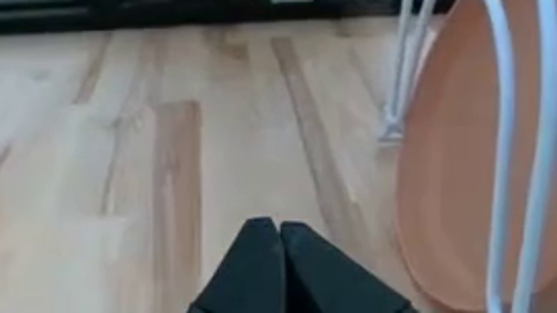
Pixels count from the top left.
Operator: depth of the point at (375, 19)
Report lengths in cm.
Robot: about 73.3 centimeters
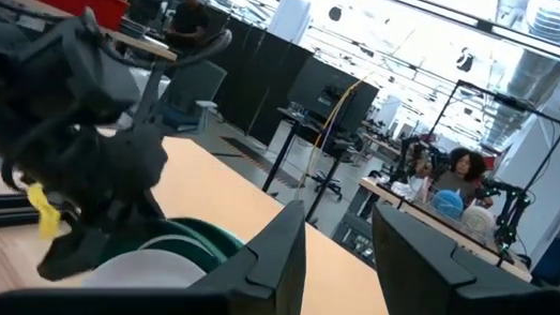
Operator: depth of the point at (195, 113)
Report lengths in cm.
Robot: about 337.4 centimeters
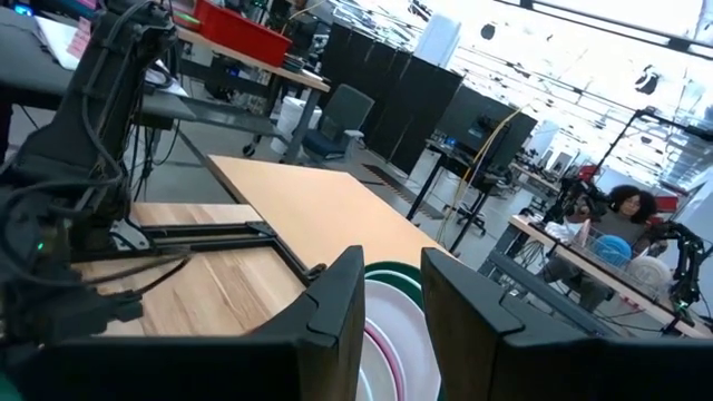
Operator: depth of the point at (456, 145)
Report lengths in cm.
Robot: about 293.4 centimeters
